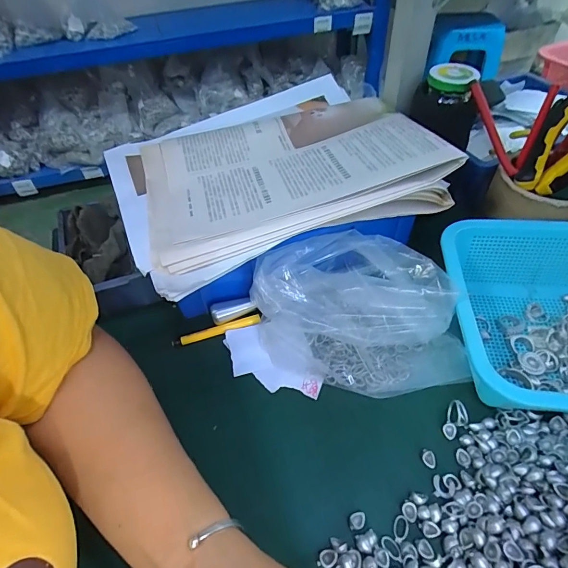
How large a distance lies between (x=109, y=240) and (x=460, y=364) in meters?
0.374

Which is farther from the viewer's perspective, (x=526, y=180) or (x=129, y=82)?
(x=129, y=82)

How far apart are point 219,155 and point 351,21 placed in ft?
4.860

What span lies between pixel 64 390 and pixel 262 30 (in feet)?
5.997

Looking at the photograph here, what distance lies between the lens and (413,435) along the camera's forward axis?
0.320m

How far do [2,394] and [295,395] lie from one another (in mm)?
219

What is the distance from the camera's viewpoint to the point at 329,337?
370 mm

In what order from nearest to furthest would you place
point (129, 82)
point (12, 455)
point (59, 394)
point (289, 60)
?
1. point (12, 455)
2. point (59, 394)
3. point (289, 60)
4. point (129, 82)

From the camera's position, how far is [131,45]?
182.5cm

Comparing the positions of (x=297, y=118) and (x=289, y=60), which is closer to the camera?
(x=297, y=118)

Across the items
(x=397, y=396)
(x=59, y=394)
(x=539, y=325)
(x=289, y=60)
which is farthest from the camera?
(x=289, y=60)

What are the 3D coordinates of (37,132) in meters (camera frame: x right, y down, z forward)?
(-1.333, -0.818, 2.079)

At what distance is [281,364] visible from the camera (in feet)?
1.188

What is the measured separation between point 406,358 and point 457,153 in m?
0.189

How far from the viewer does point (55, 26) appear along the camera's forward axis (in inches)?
85.39

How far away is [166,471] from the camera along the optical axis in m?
0.240

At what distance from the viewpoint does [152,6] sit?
2260mm

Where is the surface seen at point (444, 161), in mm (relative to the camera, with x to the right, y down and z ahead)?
(137, -104, 328)

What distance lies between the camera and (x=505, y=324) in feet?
1.244

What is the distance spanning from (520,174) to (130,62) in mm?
2090

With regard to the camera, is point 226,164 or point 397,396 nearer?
point 397,396

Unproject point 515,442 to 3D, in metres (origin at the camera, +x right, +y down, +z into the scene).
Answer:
(0.181, 0.124, 0.300)

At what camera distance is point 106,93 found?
2.200 meters
